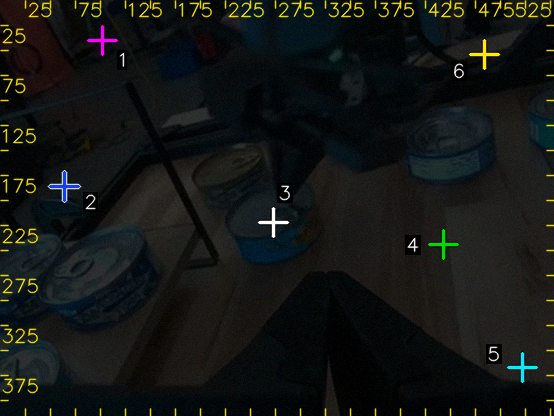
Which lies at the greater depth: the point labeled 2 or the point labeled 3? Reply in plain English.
Out of the point labeled 2 and the point labeled 3, the one further from the camera is the point labeled 2.

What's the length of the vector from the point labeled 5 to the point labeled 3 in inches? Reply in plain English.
The distance of the point labeled 5 from the point labeled 3 is about 8.6 inches.

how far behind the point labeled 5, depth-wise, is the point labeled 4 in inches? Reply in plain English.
Behind the point labeled 5, at a greater camera distance, sits the point labeled 4, by 3.9 inches.

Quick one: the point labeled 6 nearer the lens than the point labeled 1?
Yes.

